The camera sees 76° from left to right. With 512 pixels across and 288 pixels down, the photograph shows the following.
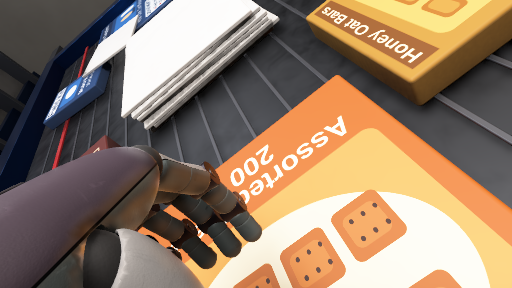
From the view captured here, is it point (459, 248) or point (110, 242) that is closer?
point (110, 242)

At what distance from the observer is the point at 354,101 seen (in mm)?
359

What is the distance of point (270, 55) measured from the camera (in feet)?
2.075

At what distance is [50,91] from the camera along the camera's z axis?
1474 millimetres

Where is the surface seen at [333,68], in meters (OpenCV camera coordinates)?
(0.120, -0.117, 0.503)

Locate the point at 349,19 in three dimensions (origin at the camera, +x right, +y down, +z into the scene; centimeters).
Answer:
(13.3, -17.7, 46.3)

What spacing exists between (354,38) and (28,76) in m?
2.467

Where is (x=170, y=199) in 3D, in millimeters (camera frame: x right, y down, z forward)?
(-48, 31, 182)

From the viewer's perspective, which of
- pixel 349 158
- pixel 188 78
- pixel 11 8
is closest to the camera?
pixel 349 158

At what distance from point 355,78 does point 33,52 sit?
3206 mm

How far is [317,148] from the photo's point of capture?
349mm

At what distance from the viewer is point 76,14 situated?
108.51 inches

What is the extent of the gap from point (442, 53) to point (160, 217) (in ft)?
1.046

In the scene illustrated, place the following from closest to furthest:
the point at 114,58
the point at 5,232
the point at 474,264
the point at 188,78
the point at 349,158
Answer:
the point at 5,232
the point at 474,264
the point at 349,158
the point at 188,78
the point at 114,58

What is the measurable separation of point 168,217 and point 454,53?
1.059ft

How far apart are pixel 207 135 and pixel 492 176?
0.427 metres

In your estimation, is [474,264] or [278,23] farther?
[278,23]

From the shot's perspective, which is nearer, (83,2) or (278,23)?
(278,23)

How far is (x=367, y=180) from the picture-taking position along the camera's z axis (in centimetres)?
29.4

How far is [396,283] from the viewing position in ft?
0.766

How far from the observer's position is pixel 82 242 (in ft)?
0.237

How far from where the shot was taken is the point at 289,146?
37.5 centimetres

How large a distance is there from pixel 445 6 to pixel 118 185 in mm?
415
